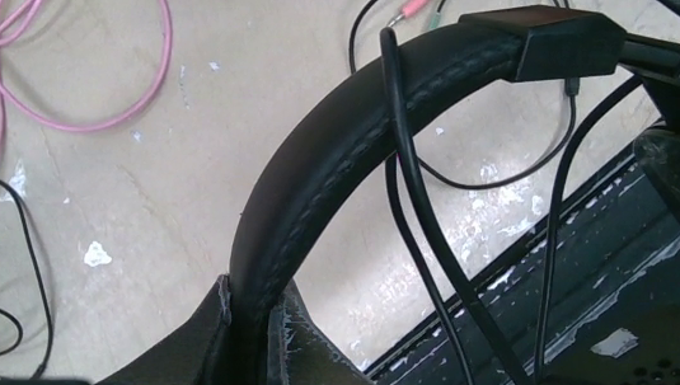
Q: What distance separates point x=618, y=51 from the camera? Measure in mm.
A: That's 117mm.
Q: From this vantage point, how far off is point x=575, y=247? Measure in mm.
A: It's roughly 410mm from the lens.
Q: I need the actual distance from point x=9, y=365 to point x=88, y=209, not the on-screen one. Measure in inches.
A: It comes to 4.6in.
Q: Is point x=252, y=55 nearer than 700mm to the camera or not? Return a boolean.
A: True
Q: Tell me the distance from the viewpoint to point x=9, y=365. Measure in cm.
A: It's 34.4cm away.
